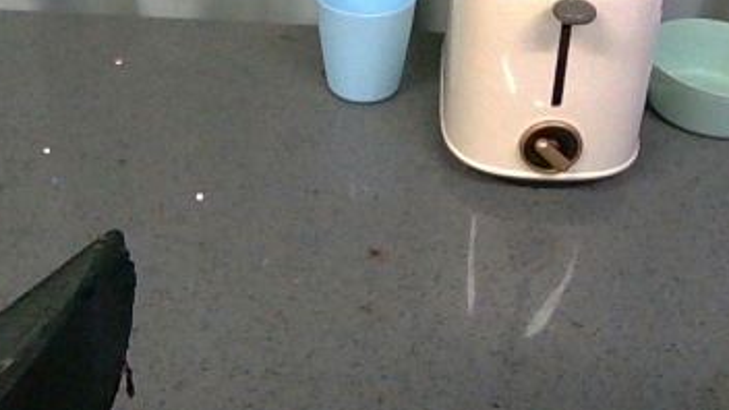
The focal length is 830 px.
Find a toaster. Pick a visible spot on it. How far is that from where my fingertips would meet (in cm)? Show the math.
Where the fingertips would meet: pixel (469, 263), depth ≈ 10.2 cm
Toaster: pixel (551, 9), depth ≈ 48.1 cm
Ahead = object depth - fingertip depth = 48.1 - 10.2 = 37.9 cm
Right of the fingertips ≈ 8.1 cm
Down from the fingertips ≈ -6.8 cm
Distance = √(ahead² + right² + down²) = √(37.9² + 8.1² + (-6.8)²) = 39.3 cm
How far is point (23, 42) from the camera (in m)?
0.711
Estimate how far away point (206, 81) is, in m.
0.664
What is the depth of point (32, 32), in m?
0.726
